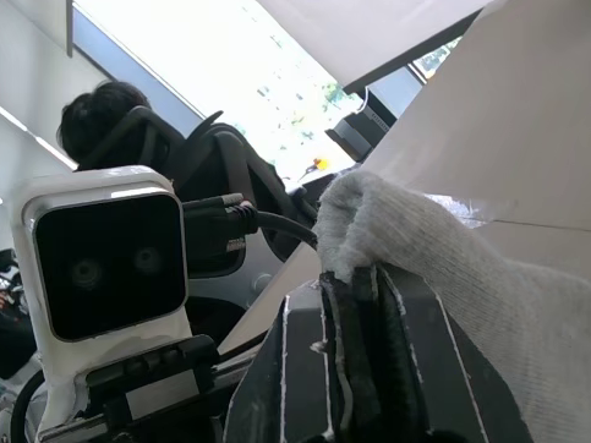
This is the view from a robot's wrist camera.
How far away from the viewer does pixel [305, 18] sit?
I'd say 54.1 inches.
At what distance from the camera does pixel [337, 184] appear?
Somewhere near 4.1 inches.
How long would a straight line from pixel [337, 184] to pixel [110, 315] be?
It's about 3.6 inches.
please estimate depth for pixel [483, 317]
Looks like 3.7 inches.
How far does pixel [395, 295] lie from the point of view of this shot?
I'd estimate 3.0 inches.
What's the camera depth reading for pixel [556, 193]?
Somewhere near 12.6 inches.
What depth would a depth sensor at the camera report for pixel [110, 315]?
6.0 inches, roughly.
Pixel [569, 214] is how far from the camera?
That's 11.6 inches.
